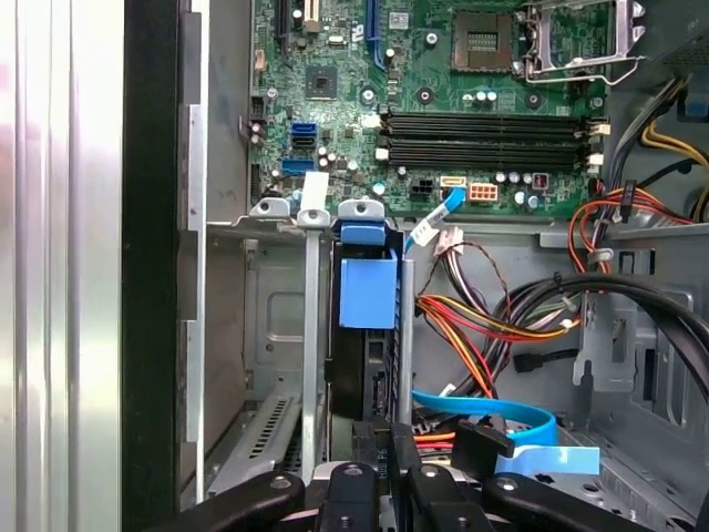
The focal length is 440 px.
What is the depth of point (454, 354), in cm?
32.0
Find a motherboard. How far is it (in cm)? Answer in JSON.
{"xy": [407, 99], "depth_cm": 30.2}
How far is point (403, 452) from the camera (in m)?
0.126
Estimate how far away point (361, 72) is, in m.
0.302
